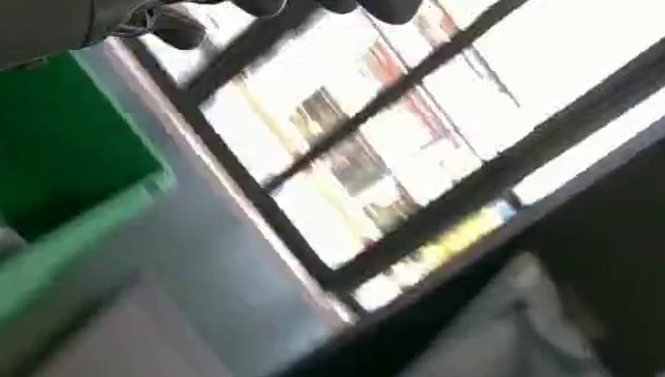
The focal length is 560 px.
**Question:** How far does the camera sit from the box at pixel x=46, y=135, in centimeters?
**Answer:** 41.4

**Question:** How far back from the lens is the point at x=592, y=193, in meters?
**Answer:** 0.358

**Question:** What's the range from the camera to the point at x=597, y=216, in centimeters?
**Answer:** 35.9

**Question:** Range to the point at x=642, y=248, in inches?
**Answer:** 14.1

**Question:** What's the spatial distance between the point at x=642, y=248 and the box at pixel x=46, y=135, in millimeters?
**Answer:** 417

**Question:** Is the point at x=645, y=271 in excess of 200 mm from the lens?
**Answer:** Yep.

